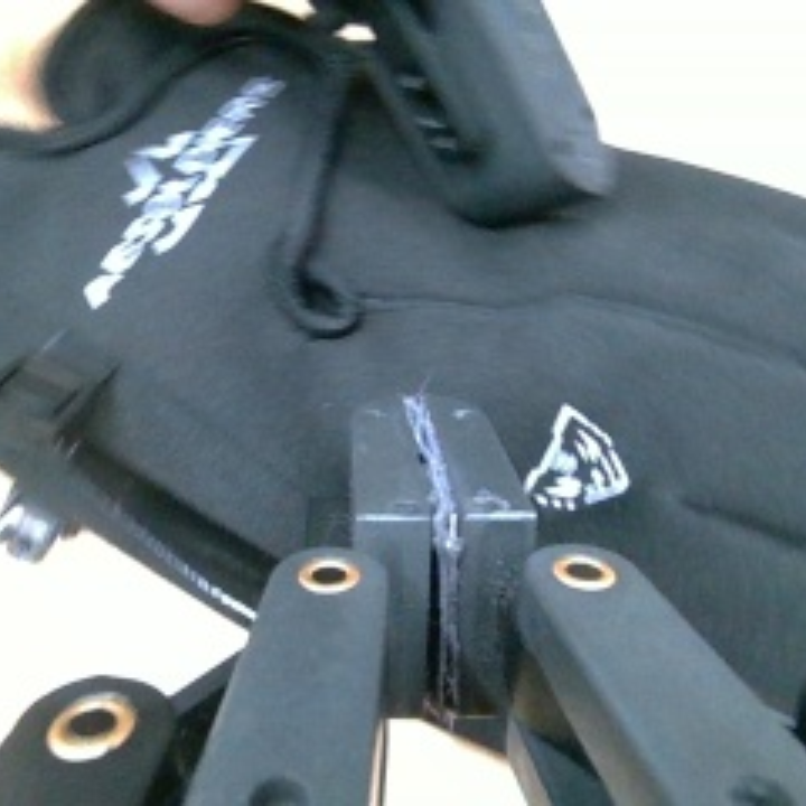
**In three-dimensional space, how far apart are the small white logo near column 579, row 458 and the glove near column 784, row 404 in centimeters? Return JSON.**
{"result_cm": 4.6}

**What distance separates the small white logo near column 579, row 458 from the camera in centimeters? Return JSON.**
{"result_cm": 14.1}

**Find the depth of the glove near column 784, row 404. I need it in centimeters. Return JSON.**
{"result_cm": 14.8}

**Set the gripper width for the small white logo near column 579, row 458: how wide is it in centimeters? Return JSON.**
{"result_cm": 1.8}

